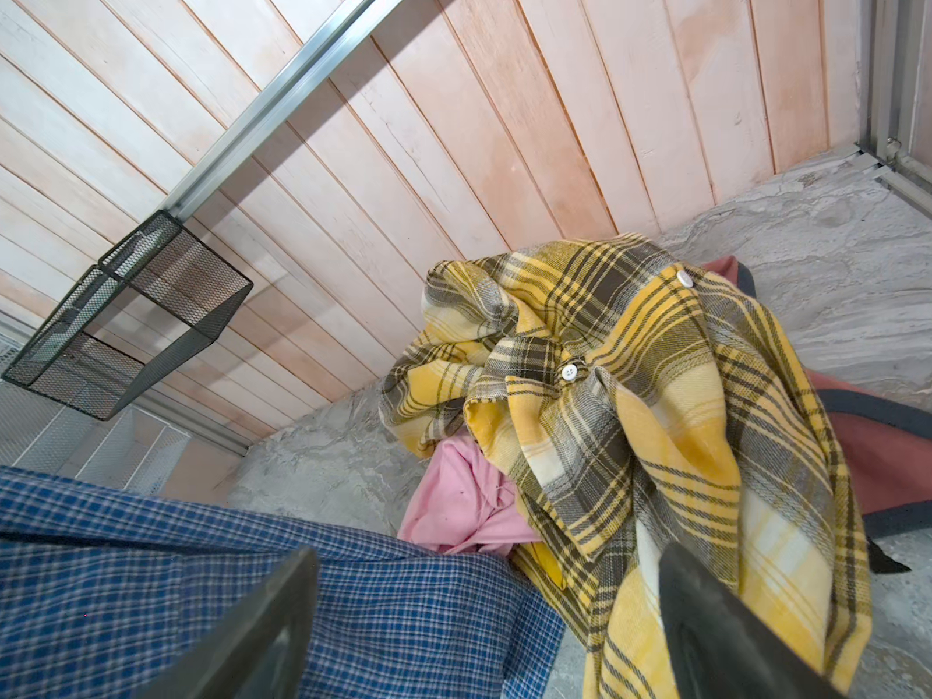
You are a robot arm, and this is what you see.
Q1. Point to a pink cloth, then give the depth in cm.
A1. 468,497, 33.7cm

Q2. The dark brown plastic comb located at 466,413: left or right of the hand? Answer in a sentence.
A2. This photo doesn't show any dark brown plastic comb.

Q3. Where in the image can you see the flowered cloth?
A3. This photo doesn't show any flowered cloth.

